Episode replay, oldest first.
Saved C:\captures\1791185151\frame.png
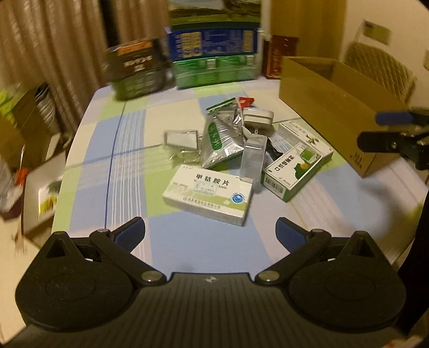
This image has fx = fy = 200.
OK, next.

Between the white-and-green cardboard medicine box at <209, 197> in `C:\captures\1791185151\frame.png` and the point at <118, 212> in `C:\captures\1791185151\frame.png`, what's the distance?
Approximately 147 millimeters.

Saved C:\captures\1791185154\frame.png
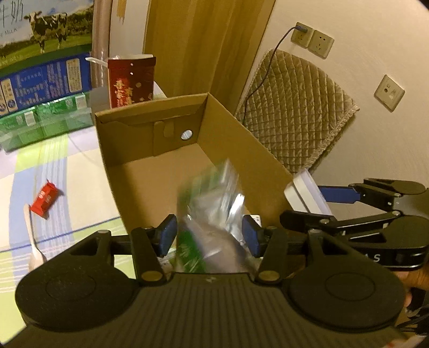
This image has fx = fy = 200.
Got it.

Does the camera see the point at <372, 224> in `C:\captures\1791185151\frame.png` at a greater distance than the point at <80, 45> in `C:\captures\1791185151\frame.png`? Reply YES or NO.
NO

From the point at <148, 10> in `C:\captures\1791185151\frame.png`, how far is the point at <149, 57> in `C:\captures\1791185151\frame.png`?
My estimate is 600 millimeters.

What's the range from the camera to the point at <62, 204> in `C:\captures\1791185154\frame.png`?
Around 276 millimeters.

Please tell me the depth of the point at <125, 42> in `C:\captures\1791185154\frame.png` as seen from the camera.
It's about 646 millimeters away.

